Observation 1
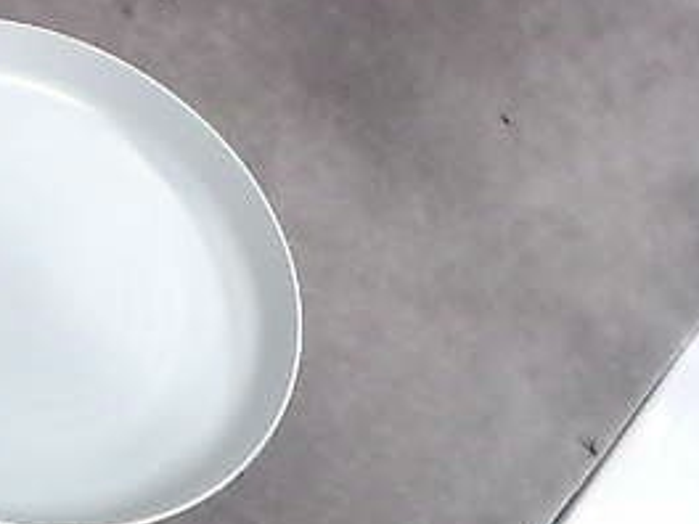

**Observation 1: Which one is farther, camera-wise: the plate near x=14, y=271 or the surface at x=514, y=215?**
Probably the surface at x=514, y=215.

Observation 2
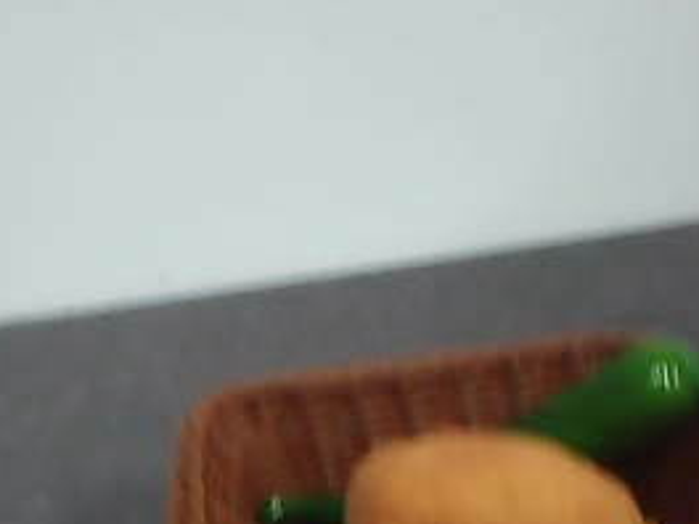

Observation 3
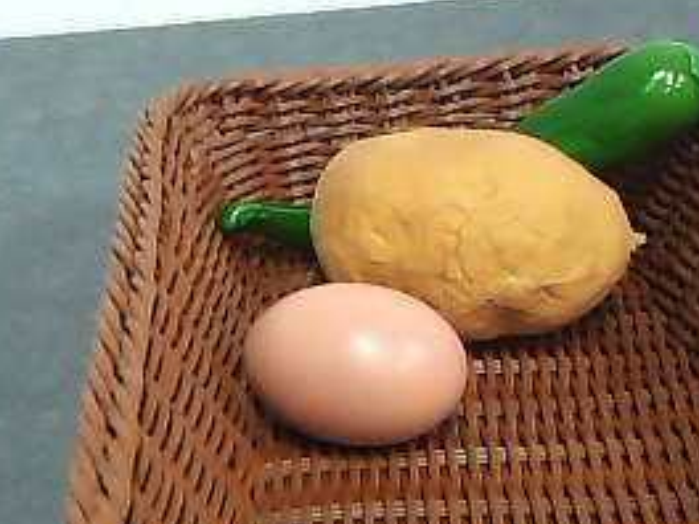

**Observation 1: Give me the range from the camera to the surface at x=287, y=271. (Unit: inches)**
17 inches.

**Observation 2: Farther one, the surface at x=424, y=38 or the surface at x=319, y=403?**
The surface at x=424, y=38 is further.

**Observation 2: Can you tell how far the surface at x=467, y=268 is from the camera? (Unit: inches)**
Roughly 30 inches from the viewpoint.

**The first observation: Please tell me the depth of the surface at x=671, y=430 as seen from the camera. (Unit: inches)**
I'd say 21 inches.

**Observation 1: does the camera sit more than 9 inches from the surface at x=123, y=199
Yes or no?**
yes

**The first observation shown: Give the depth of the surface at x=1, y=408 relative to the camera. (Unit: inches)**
14 inches or so.

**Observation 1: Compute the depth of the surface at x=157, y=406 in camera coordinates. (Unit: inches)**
Approximately 15 inches.

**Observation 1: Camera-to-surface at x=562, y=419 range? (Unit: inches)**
Roughly 19 inches from the viewpoint.

